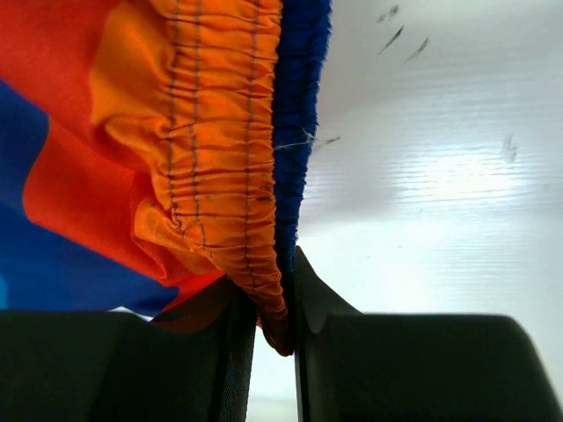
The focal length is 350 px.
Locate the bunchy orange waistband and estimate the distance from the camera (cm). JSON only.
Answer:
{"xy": [211, 158], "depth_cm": 9.4}

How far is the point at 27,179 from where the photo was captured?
0.583 ft

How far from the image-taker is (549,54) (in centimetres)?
16.4

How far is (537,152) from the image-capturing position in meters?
0.19

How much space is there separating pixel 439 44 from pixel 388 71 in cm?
2.6

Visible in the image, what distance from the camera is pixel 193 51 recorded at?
9.0 cm

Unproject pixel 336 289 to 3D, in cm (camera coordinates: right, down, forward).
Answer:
(3.8, 6.1, 26.5)

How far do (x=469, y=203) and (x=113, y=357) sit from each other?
0.730ft

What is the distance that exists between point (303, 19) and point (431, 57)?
103mm

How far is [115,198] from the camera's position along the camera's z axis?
172 millimetres

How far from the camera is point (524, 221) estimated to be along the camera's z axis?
0.700ft

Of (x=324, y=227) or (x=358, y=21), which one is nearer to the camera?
(x=358, y=21)

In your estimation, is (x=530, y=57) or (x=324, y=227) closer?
(x=530, y=57)

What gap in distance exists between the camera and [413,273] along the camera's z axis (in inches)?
9.76

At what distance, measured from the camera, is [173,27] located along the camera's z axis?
8.9 cm

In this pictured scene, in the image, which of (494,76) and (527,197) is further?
(527,197)

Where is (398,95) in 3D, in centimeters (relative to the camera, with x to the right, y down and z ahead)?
(6.0, -6.1, 18.3)

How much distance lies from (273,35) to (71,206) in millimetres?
143
